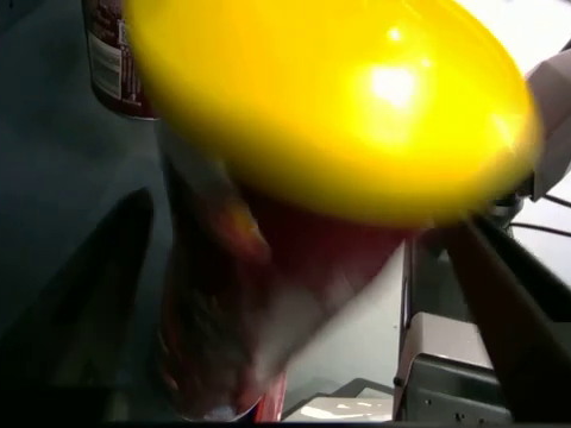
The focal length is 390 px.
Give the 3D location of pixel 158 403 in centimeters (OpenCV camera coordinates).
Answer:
(-6.6, 9.9, 19.9)

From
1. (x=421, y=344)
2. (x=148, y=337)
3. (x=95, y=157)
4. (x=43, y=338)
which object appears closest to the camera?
(x=43, y=338)

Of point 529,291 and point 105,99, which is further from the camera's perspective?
point 105,99

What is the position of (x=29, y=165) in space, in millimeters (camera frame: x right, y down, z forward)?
(-174, -33, 257)

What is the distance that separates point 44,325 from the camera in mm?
74

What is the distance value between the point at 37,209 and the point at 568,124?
0.491 m

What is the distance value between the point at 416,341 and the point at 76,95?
40.1 centimetres

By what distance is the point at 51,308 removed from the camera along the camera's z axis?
77 millimetres

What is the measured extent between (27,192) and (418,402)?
408mm

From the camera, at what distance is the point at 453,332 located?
16.98 inches

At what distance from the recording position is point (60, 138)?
0.906 ft

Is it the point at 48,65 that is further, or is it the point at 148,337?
the point at 48,65

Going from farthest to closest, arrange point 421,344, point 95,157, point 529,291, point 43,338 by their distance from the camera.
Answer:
point 421,344, point 95,157, point 529,291, point 43,338

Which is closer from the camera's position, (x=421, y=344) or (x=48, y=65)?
(x=48, y=65)

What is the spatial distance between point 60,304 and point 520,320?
0.328 ft

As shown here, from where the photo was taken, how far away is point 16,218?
236 mm

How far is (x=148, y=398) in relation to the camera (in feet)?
0.654

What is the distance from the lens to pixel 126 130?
0.298m

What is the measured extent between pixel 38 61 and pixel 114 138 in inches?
4.37

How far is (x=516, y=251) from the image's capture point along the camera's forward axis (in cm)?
10.2

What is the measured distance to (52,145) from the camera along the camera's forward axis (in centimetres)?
27.1

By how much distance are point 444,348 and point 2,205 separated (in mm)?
417

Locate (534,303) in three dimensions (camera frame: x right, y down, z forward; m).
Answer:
(0.055, 0.020, 0.089)
